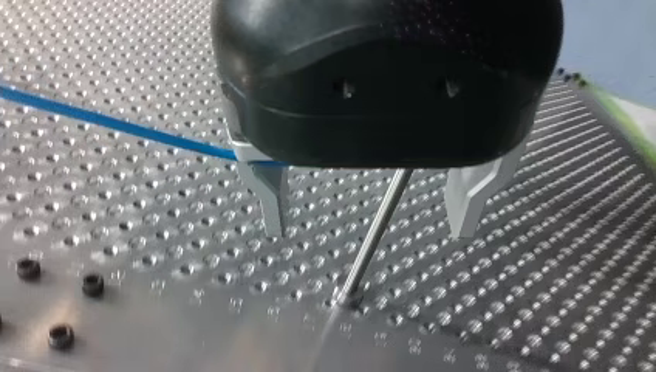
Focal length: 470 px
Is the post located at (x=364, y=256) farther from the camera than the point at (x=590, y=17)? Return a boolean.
False
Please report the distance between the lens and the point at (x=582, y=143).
Maybe 0.580 m.
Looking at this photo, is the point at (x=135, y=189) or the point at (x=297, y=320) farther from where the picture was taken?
The point at (x=135, y=189) is farther.
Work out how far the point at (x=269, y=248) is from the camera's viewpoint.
The camera is 0.285 m from the point at (x=269, y=248).
